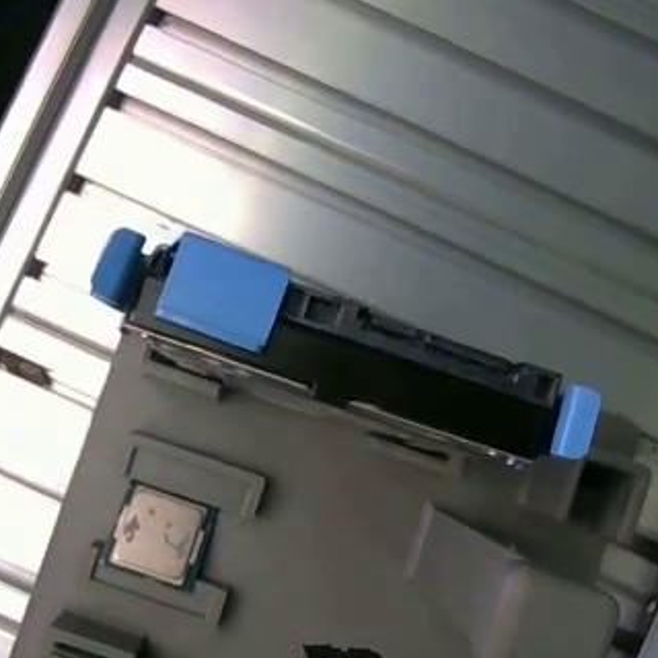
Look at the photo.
**To guard the disk against a sideways collision with the processor chip at pixel x=163, y=531, on which side of the disk should a bumper go, right or left?**
Left

**Counting the processor chip at pixel x=163, y=531 and the disk, how many lie further left in the image than the disk: none or one?**
One

**Would the processor chip at pixel x=163, y=531 need a longer hook than the disk to pull it in to the camera?**
Yes

